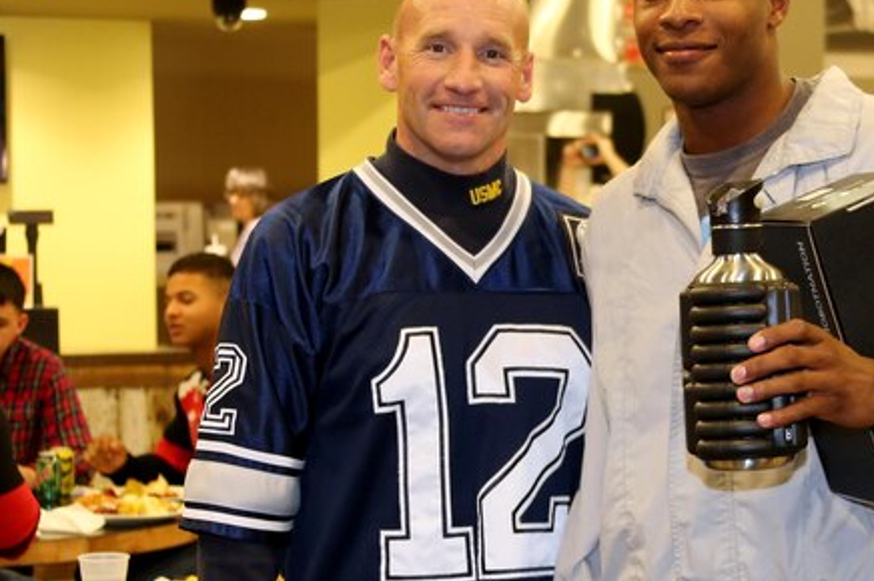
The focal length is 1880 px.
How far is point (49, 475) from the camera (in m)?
5.225
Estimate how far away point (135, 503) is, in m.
4.957
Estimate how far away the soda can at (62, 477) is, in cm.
524.6
